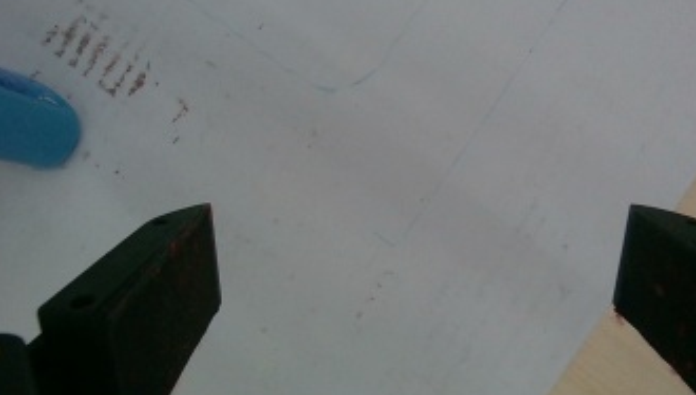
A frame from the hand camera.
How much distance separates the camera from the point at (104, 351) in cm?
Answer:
roughly 6.2 centimeters
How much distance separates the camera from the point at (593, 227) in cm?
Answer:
roughly 25.2 centimeters
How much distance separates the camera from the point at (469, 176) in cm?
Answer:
roughly 26.0 centimeters
